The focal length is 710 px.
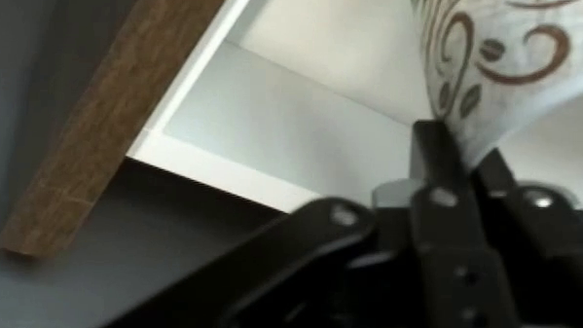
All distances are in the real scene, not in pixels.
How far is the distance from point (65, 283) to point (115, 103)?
8.2 centimetres

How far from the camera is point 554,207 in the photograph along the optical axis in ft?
0.409

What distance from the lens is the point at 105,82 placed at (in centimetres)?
19.2

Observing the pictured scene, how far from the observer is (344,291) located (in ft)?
0.402

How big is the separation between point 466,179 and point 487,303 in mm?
49

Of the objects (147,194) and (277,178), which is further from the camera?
(147,194)

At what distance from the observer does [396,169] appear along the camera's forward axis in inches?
12.40

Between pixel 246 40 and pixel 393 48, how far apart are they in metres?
0.068

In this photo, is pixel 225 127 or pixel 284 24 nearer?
pixel 225 127

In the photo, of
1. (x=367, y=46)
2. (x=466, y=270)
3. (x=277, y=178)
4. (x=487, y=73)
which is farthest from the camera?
(x=367, y=46)

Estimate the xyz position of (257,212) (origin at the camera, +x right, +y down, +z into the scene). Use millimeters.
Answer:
(-15, 21, 326)

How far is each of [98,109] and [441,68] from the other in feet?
0.307

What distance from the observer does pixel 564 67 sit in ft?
0.440

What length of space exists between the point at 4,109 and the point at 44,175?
8.8 centimetres

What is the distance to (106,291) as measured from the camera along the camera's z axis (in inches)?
10.05

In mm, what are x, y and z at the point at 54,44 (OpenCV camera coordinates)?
(-94, -48, 285)

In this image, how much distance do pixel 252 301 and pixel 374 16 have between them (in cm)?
23.2

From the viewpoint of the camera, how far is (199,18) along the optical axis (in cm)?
18.3

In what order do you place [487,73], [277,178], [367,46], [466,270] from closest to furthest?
1. [466,270]
2. [487,73]
3. [277,178]
4. [367,46]

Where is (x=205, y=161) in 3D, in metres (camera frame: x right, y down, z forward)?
(-0.029, -0.001, 0.244)

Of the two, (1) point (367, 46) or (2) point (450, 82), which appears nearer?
(2) point (450, 82)

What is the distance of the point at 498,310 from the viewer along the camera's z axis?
0.302 ft

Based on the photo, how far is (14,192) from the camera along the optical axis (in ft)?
0.852
